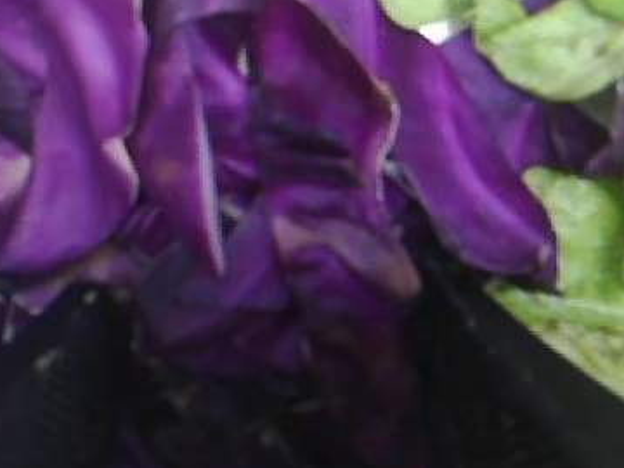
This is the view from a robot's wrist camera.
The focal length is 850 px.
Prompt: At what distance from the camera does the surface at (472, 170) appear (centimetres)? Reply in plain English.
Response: Approximately 11.9 cm.

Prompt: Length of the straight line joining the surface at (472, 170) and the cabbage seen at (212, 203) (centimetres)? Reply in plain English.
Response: I get 3.7 cm.

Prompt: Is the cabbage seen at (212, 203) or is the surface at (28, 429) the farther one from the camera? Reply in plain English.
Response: The cabbage seen at (212, 203) lies farther out.

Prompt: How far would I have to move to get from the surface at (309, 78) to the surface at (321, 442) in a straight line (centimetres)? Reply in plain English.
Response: Just about 5.3 cm.

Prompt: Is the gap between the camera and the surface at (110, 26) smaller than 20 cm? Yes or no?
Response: yes

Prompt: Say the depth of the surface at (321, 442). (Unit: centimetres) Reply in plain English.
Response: Close to 12.9 cm.

